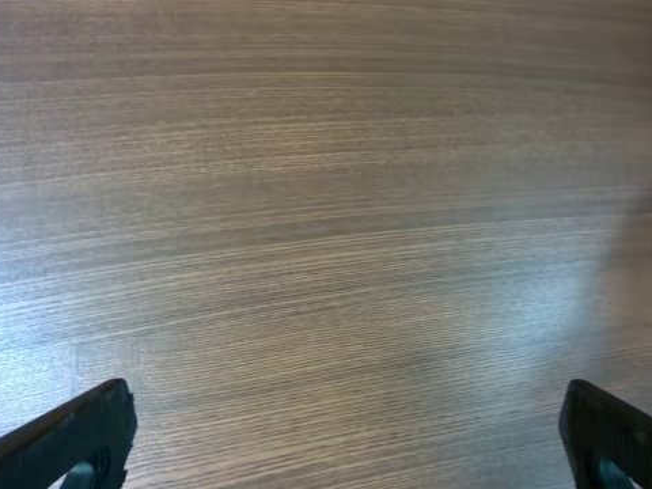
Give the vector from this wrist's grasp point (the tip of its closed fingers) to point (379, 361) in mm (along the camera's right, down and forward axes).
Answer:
(34, 50, 217)

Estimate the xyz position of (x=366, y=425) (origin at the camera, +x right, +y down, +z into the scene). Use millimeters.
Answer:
(28, 125, 302)

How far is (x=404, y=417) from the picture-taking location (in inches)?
12.09

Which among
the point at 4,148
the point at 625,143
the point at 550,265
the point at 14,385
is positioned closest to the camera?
the point at 14,385

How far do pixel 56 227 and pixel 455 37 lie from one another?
34.8 centimetres

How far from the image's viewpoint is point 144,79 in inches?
13.04

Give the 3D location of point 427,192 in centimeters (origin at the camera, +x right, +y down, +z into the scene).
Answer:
(8.0, -4.1, 34.6)

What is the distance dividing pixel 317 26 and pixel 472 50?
0.137 metres

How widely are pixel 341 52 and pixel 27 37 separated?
0.229 meters

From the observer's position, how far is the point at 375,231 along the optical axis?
333 mm

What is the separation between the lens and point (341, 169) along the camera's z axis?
13.35 inches

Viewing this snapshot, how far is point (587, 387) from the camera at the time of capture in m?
0.084

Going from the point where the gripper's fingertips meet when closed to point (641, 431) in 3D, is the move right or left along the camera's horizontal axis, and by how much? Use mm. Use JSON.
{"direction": "right", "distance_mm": 46}

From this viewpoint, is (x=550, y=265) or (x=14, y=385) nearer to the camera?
(x=14, y=385)

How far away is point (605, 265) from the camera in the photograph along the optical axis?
0.356m

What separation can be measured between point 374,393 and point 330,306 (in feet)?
0.223

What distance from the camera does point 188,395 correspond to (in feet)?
0.953

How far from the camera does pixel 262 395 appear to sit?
11.70 inches

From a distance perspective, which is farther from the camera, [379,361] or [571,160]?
[571,160]

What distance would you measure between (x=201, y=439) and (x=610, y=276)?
1.117 ft

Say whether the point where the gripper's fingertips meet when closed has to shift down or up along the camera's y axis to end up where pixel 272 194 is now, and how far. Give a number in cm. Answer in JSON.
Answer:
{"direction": "up", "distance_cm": 7.0}

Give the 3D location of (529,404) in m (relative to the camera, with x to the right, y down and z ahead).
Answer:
(0.153, 0.120, 0.322)

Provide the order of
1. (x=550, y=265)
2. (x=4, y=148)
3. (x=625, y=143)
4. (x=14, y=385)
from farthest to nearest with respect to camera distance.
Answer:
(x=625, y=143) > (x=550, y=265) > (x=4, y=148) > (x=14, y=385)

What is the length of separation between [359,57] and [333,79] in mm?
31

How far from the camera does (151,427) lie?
0.284m

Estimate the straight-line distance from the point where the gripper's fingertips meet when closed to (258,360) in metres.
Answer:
0.217
